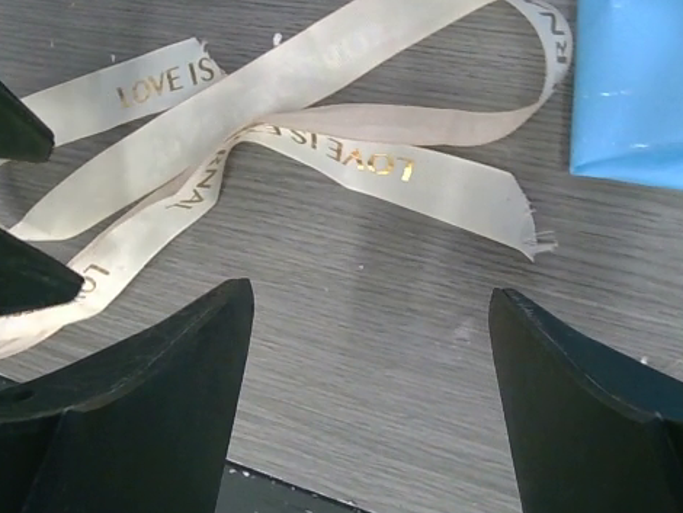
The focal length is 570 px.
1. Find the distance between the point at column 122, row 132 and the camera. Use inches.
10.2 in.
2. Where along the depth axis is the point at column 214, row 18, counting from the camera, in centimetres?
23.2 cm.
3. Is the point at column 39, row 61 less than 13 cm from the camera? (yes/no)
No.
